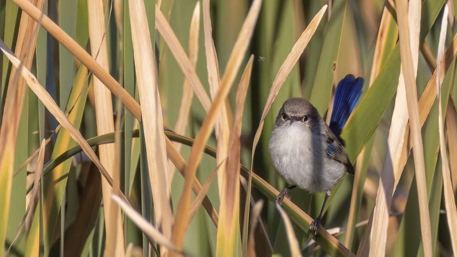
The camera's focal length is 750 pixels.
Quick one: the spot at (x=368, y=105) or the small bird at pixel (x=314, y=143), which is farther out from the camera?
the small bird at pixel (x=314, y=143)
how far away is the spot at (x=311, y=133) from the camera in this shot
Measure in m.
0.448 m
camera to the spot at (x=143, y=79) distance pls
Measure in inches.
12.0 in
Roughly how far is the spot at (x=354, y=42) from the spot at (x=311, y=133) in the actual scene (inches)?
2.5 in
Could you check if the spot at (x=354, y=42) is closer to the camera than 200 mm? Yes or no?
no
